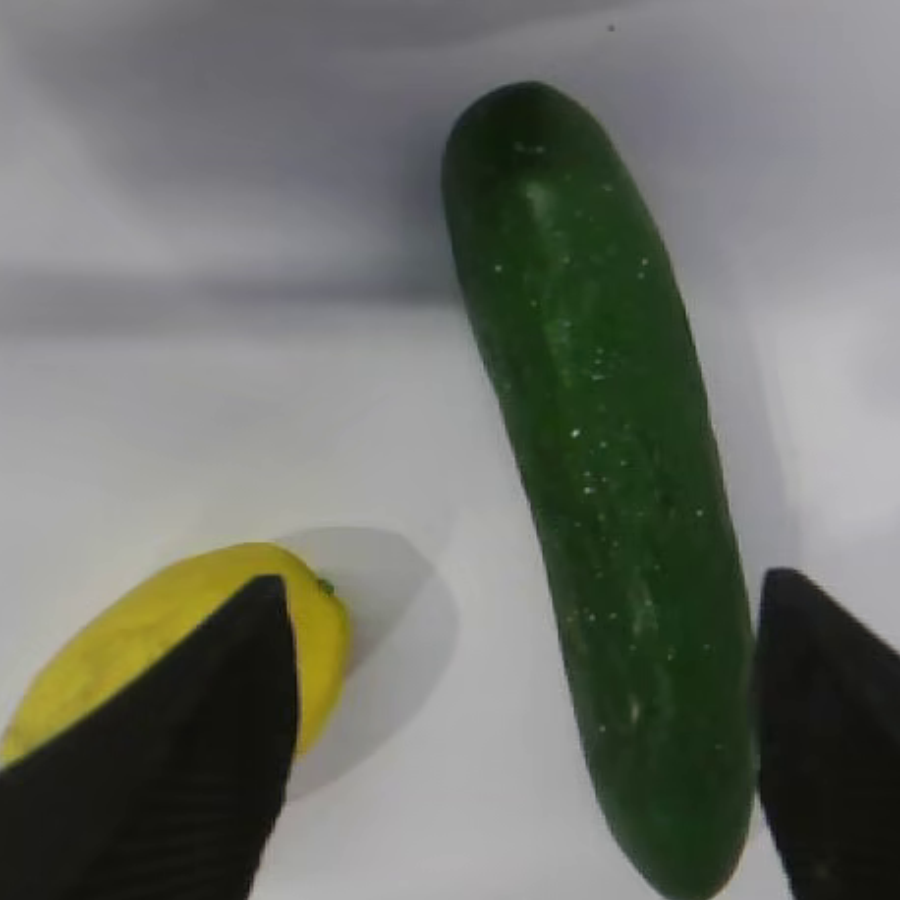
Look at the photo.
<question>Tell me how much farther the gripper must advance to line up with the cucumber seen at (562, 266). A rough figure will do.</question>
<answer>8 centimetres.</answer>
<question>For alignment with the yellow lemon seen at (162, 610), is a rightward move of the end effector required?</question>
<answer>Nope.</answer>
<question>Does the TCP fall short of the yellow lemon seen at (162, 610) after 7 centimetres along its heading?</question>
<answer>Nope.</answer>
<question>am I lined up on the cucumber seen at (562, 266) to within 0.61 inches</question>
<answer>Nope.</answer>
